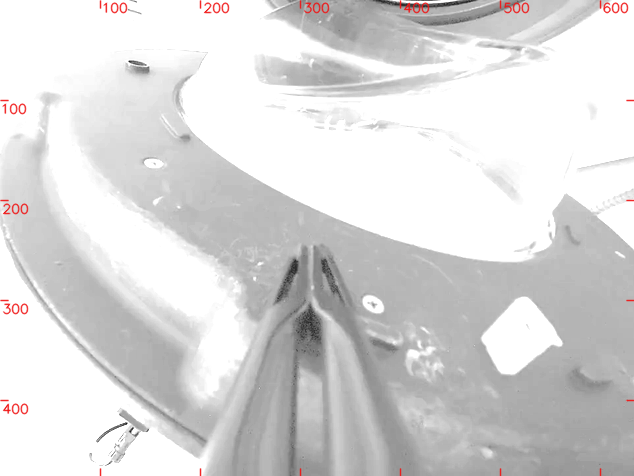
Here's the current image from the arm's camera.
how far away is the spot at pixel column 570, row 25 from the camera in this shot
Looking through the camera, the spot at pixel column 570, row 25 is about 10.5 inches away.

